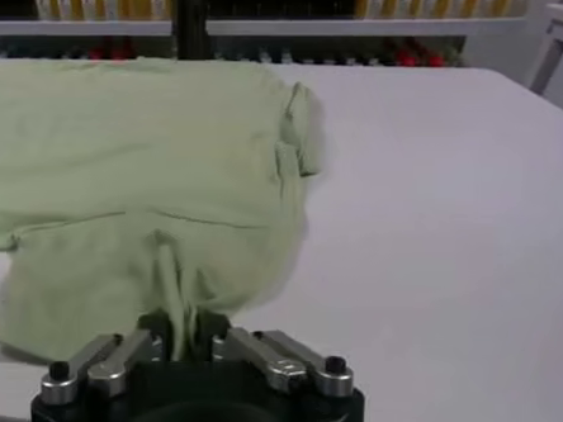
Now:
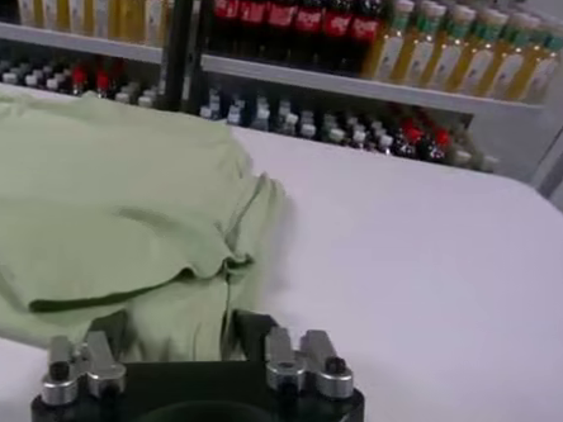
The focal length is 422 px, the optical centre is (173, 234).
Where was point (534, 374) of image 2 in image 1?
[480, 176]
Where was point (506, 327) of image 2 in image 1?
[464, 156]
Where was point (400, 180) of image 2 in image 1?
[387, 82]
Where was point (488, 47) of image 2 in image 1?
out of view
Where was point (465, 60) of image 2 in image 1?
out of view
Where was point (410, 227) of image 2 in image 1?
[395, 110]
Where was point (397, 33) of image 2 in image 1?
out of view
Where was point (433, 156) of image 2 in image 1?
hidden
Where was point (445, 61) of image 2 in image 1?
out of view
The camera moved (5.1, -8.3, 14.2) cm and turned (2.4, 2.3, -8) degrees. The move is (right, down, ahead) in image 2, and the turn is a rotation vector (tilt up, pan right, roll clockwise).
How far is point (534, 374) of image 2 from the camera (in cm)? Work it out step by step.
Match in image 1: (480, 176)
Lens distortion: small
With the camera's turn undone = (480, 176) rotated by (-2.4, -2.3, 8) degrees = (458, 236)
Parallax in y = 236 - 374 = -138 px
Pixels from centre = 236 - 234 = 2 px
Depth = (focal length * move down - pixels from centre * move ahead) / parallax = (422 * (-8.3) - 2 * 14.2) / (-138) = (-3502.6 - 28.4) / (-138) = -3531 / (-138) = 25.6 cm
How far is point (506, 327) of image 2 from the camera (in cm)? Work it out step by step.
Match in image 1: (464, 156)
Lens distortion: small
With the camera's turn undone = (464, 156) rotated by (-2.4, -2.3, 8) degrees = (445, 215)
Parallax in y = 215 - 327 = -112 px
Pixels from centre = 215 - 234 = -19 px
Depth = (focal length * move down - pixels from centre * move ahead) / parallax = (422 * (-8.3) - (-19) * 14.2) / (-112) = (-3502.6 - (-269.8)) / (-112) = -3232.8 / (-112) = 28.9 cm
